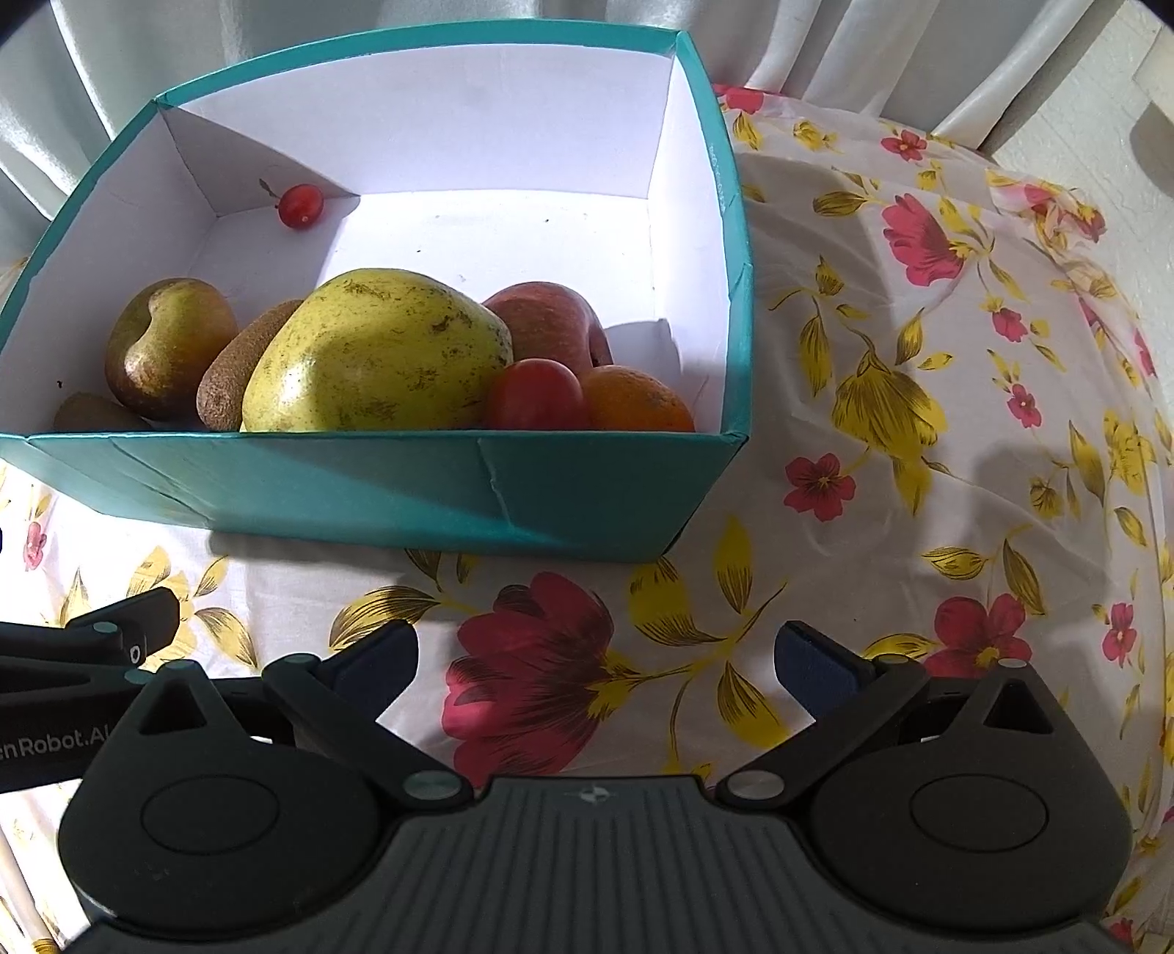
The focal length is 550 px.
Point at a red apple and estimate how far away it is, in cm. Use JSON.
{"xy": [547, 319], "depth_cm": 16.0}
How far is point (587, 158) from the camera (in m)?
0.248
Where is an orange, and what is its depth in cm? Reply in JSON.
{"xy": [638, 400], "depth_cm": 14.2}
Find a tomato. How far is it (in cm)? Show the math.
Pixel: (536, 392)
Edges: (490, 394), (582, 394)
Apparent span = 582 - 490 = 92 px
Real span ≈ 2.2 cm
Depth = focal length * real span / apparent span = 550 * 2.2 / 92 = 13.2 cm
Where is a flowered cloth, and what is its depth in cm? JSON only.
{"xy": [880, 352], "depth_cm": 25.0}
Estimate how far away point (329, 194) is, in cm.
26.3
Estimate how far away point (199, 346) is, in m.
0.182
